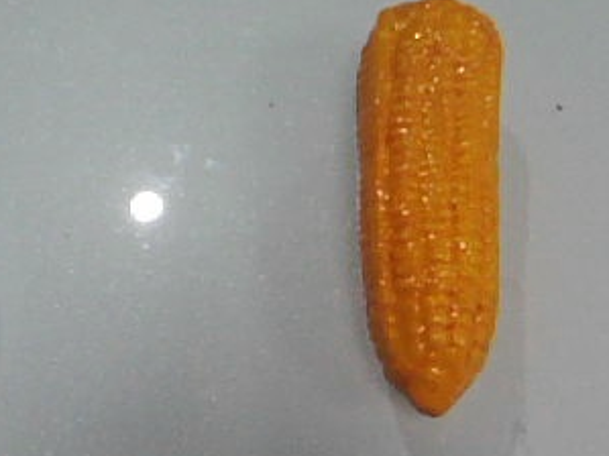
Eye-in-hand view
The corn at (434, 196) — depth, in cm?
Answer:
28.9 cm
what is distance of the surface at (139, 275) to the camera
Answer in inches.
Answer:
12.8 in
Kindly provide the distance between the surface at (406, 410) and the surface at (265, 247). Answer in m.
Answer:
0.071 m
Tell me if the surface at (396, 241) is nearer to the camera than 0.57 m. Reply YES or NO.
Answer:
YES
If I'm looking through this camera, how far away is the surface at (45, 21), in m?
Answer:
0.379 m
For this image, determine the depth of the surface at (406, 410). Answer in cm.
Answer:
29.9 cm
